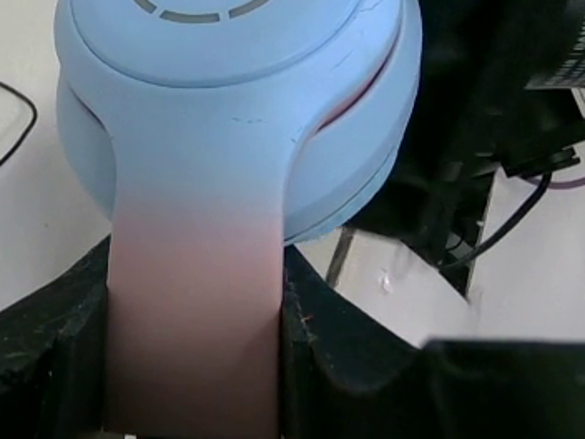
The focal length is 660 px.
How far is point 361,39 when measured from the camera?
118 mm

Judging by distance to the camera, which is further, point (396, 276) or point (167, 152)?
point (396, 276)

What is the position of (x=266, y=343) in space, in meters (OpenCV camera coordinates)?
(-0.003, 0.016, 0.084)

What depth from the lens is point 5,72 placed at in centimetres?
37.9

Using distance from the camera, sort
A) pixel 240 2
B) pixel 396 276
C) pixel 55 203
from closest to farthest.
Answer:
pixel 240 2
pixel 55 203
pixel 396 276

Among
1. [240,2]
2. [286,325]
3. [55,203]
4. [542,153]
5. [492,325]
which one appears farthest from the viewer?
[492,325]

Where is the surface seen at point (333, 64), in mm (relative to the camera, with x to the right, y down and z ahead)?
(7, -28, 116)

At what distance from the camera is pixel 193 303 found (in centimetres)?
10.4

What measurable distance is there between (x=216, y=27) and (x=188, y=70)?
0.034 feet

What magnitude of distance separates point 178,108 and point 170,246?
2.4cm

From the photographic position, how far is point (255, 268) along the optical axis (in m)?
0.107

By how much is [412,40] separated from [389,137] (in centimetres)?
2.0

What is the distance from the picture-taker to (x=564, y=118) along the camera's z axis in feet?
1.538

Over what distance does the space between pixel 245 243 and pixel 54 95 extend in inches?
12.99

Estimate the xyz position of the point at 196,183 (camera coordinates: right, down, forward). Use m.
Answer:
(-0.016, -0.006, 0.110)

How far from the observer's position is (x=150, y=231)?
10.8 cm

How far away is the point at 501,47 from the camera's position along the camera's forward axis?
0.161 meters

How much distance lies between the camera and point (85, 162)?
0.417 feet

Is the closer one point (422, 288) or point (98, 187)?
point (98, 187)

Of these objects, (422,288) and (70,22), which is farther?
(422,288)

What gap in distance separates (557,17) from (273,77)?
85 mm

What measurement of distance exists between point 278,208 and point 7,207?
0.297m

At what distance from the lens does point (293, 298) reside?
10.4 cm
